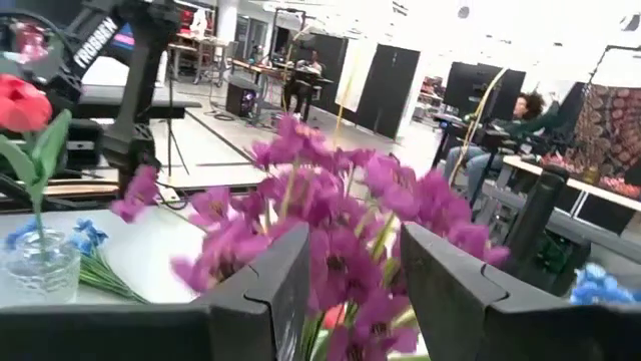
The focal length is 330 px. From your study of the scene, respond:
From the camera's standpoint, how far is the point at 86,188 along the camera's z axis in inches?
27.36

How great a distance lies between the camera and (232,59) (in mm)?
5268

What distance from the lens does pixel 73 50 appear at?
1.528 feet

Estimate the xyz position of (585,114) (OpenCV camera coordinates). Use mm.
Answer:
(2535, -692, 3113)

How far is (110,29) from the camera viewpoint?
1.655 ft

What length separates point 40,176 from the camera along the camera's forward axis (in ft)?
1.018

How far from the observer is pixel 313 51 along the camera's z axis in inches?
201.42

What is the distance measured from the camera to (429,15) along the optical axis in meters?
4.608

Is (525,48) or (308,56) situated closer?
(525,48)

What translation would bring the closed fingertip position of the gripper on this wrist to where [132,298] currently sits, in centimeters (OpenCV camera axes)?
(-28.8, 14.4, 35.4)

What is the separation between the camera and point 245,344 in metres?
0.046

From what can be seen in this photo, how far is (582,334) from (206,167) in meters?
3.376

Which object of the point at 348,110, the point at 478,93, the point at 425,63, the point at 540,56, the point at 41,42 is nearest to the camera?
the point at 41,42

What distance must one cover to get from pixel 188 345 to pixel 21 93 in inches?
12.71

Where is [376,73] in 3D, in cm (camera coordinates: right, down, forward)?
(85.9, -188.2, 542.7)

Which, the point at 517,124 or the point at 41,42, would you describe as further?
the point at 517,124

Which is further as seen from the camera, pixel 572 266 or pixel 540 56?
pixel 540 56

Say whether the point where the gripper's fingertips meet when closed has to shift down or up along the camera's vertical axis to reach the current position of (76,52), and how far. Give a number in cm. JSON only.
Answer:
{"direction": "up", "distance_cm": 21.4}

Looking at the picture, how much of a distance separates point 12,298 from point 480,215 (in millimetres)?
3340

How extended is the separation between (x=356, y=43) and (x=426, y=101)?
149.2cm

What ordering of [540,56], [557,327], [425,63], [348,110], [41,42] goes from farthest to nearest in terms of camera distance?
[348,110], [425,63], [540,56], [41,42], [557,327]

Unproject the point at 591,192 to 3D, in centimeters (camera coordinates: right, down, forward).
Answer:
(193.1, 4.4, 231.8)

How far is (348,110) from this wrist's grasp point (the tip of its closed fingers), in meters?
5.678

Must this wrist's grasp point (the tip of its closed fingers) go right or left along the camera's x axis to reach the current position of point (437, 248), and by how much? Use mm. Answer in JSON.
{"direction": "right", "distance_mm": 18}

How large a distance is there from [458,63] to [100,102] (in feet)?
9.871

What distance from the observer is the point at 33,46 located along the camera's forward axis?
854 mm

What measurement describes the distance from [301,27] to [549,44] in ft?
11.181
